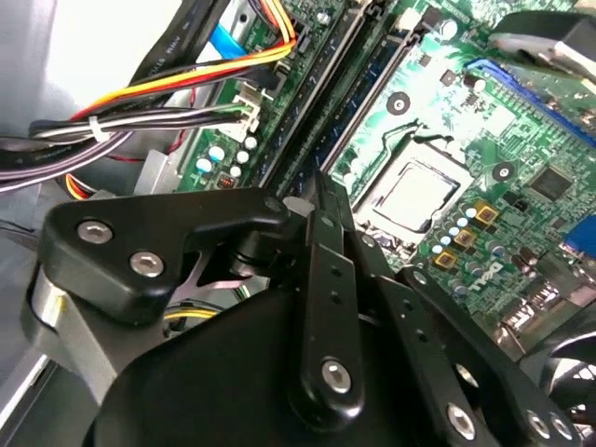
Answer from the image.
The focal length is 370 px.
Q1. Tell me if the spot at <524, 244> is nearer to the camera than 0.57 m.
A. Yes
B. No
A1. A

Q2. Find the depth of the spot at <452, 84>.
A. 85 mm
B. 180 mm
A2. B

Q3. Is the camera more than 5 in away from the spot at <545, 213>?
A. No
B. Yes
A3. B

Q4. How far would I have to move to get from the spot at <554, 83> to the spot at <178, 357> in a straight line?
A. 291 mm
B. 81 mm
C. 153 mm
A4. C

